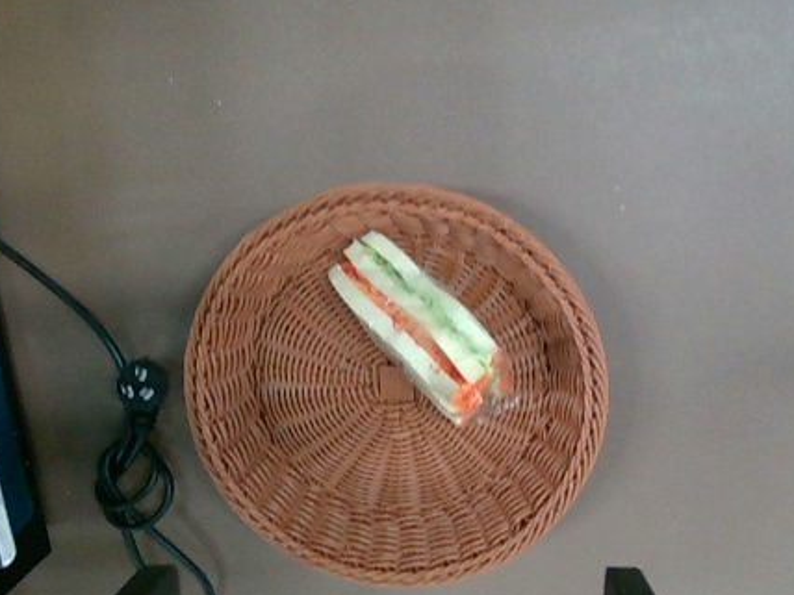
(1) How wide does the round reddish-brown wicker basket measure? Reply in plain English.
Solution: It's about 29.2 cm across.
(2) depth of the sandwich
Reply in plain English.
Solution: Around 44.8 cm.
